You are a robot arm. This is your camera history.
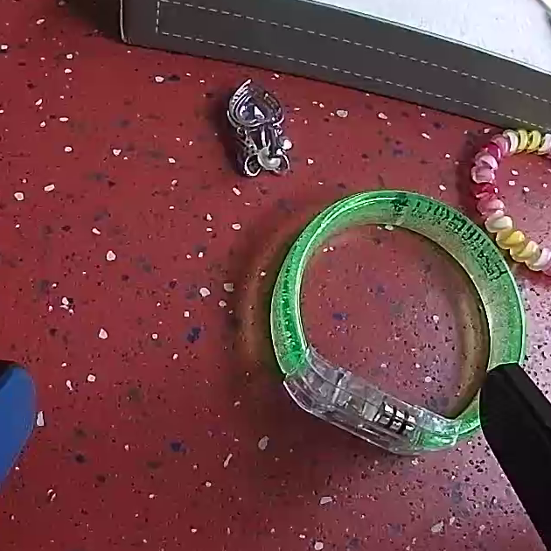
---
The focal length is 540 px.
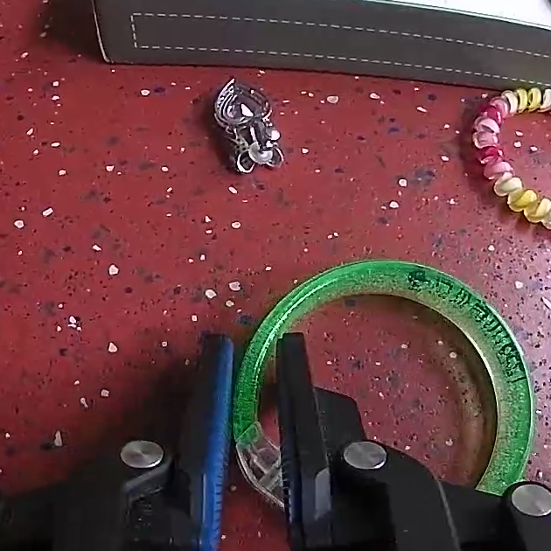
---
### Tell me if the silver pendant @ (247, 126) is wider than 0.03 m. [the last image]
No

